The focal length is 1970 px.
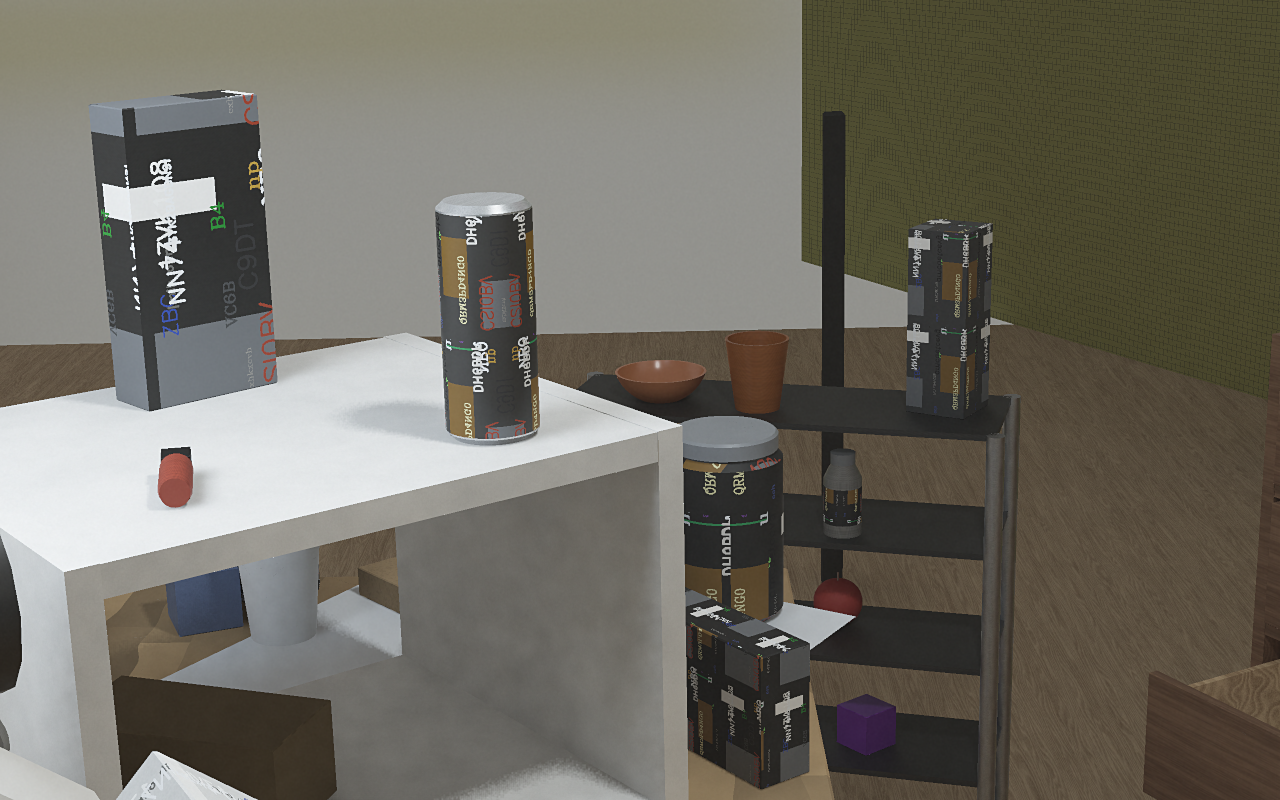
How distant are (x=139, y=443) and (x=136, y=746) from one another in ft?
0.595

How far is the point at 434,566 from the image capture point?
1.347 metres

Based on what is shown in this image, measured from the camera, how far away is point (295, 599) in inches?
57.68

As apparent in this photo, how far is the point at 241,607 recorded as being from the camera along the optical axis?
150.8 cm

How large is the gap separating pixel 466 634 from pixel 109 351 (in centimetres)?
469.9

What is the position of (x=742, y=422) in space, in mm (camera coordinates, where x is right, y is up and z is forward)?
(78, -17, 1505)

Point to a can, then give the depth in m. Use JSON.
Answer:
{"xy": [488, 317], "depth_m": 1.069}

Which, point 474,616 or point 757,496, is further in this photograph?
point 757,496

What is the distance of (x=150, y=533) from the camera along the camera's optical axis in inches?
37.84

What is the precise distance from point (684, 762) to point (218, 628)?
0.482m

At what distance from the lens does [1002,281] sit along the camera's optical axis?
5.895 meters

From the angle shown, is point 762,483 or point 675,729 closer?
point 675,729

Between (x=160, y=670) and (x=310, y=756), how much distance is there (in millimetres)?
310

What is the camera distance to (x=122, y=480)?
1.045 m

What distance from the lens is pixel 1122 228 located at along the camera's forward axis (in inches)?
212.71

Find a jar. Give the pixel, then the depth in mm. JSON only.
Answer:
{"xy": [734, 513], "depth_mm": 1459}

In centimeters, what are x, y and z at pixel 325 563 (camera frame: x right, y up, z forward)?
(-63.8, -33.2, 400.2)

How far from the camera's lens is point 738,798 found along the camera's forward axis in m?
1.221
